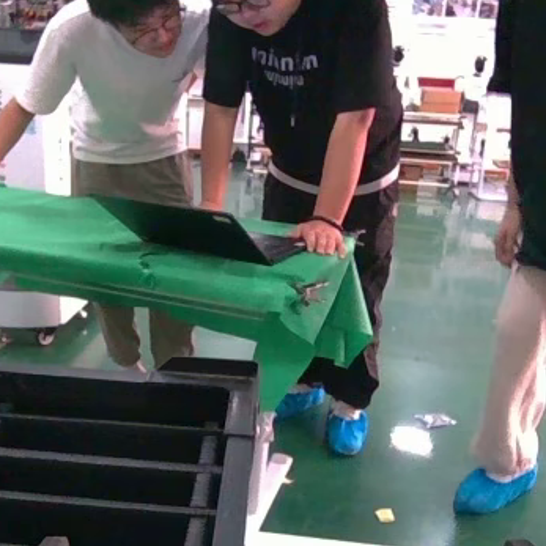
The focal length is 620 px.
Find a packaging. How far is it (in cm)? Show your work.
Location: (439, 98)
Opposite edges: (423, 99), (462, 103)
Size in pixels = √((462 - 423)² + (103 - 99)²) = 39 px
Real size ≈ 38.2 cm
Distance = focal length · real size / size in pixels = 620 · 38.2 / 39 = 607.3 cm
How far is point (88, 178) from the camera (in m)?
1.618
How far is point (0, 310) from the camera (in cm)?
246.6
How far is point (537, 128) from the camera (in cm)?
118.3
